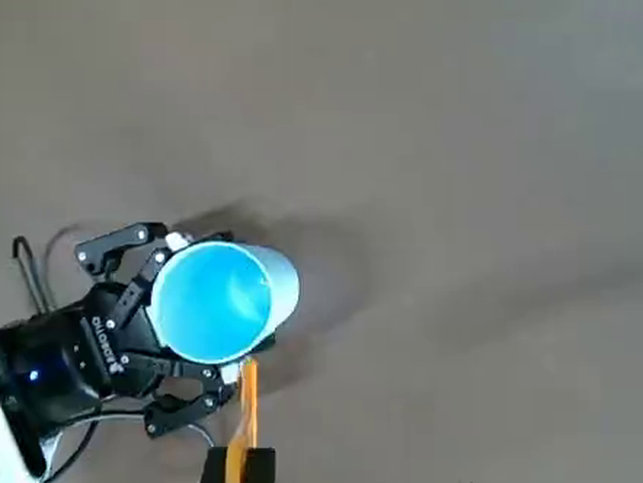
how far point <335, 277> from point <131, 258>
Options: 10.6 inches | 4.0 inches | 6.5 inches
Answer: 6.5 inches
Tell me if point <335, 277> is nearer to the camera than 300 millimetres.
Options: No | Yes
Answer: No
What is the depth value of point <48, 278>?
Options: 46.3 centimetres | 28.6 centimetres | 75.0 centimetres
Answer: 46.3 centimetres
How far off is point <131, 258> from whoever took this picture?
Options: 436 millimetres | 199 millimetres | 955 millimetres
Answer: 436 millimetres
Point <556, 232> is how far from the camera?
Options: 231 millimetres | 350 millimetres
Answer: 350 millimetres
